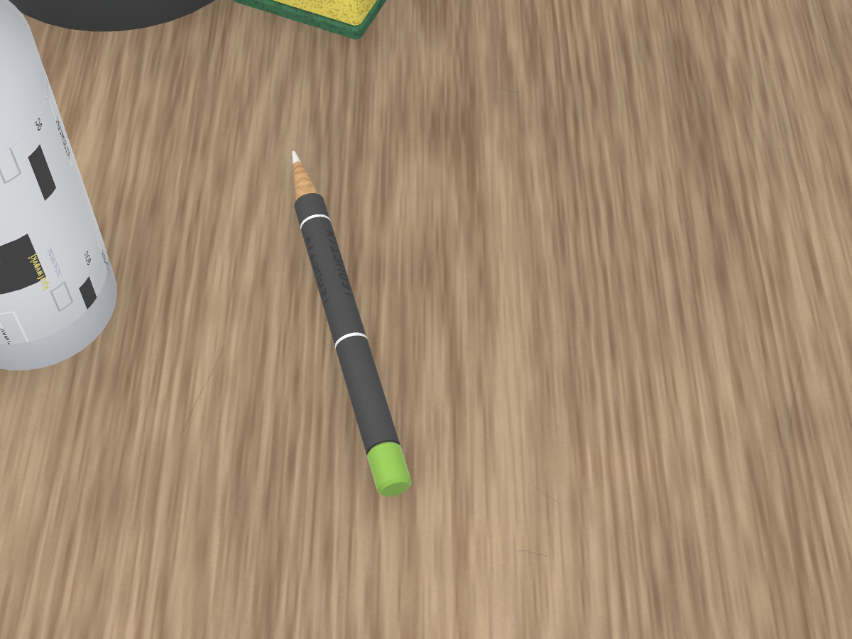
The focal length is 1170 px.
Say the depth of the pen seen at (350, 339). Maybe 360 mm.
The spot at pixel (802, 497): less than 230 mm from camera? no
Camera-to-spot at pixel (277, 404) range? That's 358 mm.
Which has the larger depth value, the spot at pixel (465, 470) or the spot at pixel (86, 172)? The spot at pixel (86, 172) is further away.
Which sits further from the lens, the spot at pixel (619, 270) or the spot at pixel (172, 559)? The spot at pixel (619, 270) is further away.
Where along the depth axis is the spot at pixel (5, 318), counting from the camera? It's roughly 340 mm from the lens.
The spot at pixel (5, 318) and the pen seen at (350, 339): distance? Close to 101 mm.
